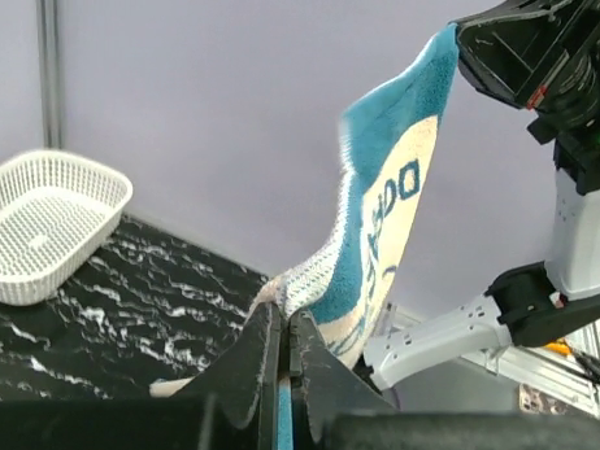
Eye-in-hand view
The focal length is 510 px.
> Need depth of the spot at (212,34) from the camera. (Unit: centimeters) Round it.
Roughly 87 cm from the viewpoint.
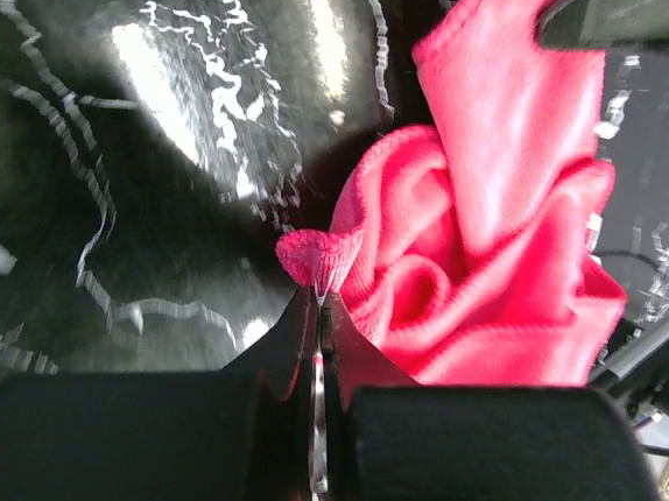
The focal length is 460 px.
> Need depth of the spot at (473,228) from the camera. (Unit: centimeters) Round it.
Roughly 18 cm from the viewpoint.
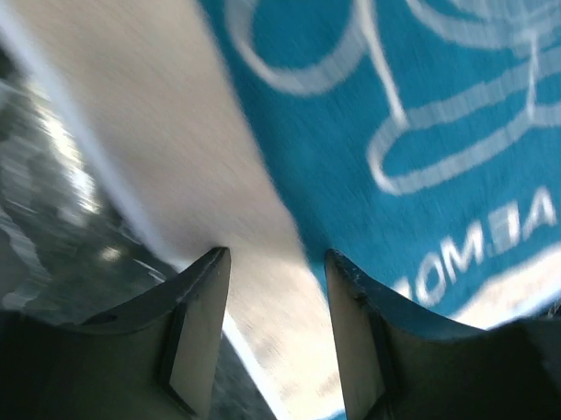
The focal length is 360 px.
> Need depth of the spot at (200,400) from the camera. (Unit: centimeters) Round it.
Roughly 10 cm from the viewpoint.
